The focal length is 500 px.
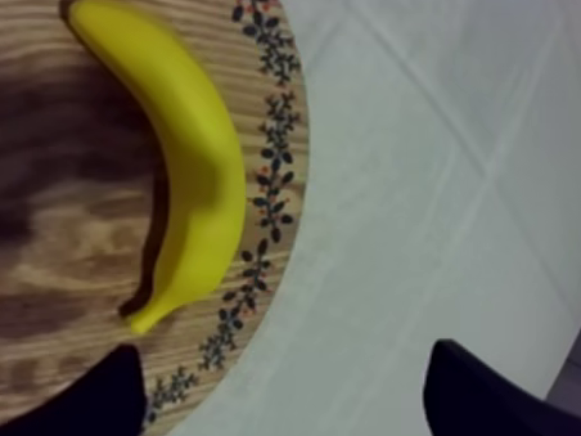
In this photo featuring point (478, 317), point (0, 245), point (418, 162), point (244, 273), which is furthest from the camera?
point (478, 317)

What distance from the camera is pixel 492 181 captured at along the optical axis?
403mm

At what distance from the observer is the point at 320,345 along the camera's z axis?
0.324 metres

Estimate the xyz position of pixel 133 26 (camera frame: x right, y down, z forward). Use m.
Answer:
(-0.058, -0.072, 0.169)

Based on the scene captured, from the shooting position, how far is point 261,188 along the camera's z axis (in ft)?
0.807

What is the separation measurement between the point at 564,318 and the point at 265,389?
59.5cm

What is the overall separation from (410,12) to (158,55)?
181mm

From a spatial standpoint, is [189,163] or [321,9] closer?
[189,163]

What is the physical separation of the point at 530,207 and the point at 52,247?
44.5cm

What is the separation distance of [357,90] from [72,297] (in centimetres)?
19.0

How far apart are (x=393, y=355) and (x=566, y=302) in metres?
0.440

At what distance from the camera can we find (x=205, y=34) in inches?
8.08

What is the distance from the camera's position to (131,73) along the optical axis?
0.581 feet

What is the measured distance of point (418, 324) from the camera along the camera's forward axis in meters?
0.393

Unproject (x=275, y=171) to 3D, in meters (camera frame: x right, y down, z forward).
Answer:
(-0.007, -0.023, 0.248)

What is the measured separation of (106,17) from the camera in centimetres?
16.5

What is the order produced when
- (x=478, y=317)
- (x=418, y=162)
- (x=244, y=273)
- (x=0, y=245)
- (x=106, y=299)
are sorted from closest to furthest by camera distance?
(x=0, y=245)
(x=106, y=299)
(x=244, y=273)
(x=418, y=162)
(x=478, y=317)

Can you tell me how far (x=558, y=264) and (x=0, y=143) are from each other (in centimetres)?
62.6

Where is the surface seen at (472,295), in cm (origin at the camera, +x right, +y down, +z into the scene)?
(17.0, 7.1, 44.0)

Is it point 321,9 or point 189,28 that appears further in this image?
point 321,9

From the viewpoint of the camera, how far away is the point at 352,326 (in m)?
0.338

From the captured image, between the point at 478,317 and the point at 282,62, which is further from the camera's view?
the point at 478,317

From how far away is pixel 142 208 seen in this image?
218mm
